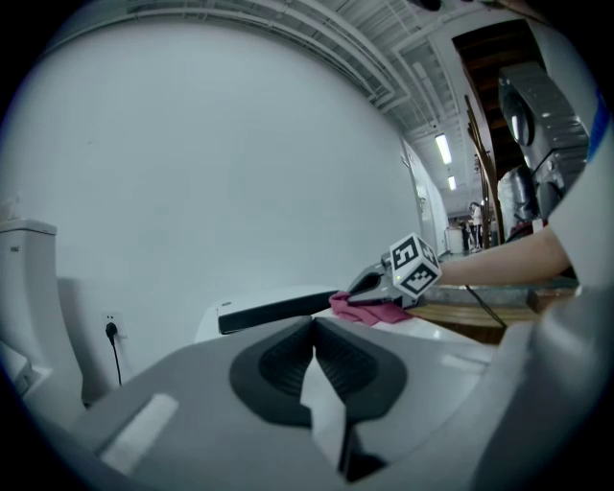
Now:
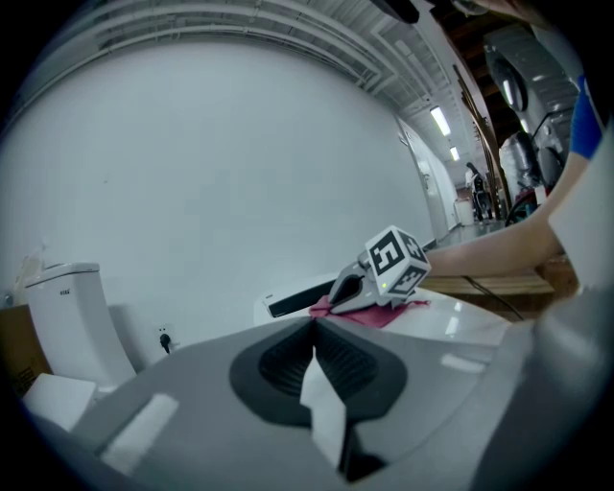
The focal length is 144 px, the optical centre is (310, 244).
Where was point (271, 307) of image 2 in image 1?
[222, 318]
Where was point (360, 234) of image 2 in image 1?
[349, 247]
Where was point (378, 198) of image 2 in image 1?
[373, 212]
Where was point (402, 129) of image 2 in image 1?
[405, 151]
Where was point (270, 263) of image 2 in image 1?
[240, 263]
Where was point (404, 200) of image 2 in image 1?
[398, 220]
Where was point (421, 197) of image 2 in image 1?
[416, 219]
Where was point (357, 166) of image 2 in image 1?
[356, 176]
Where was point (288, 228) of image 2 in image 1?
[268, 227]
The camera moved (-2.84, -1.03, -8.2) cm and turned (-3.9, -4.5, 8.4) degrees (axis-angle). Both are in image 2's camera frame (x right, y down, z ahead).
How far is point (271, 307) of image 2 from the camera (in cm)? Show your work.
In image 1: (222, 318)
Lens distortion: too large to triangulate
Depth by eye ≈ 31.9 cm
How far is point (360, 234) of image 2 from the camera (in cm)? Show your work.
In image 1: (349, 247)
Lens distortion: small
With the camera's turn undone = (349, 247) rotated by (3.9, 4.5, -8.4) degrees = (361, 230)
Shift in y = 230 − 234 = -4 px, too small to triangulate
Depth by eye ≈ 82.6 cm
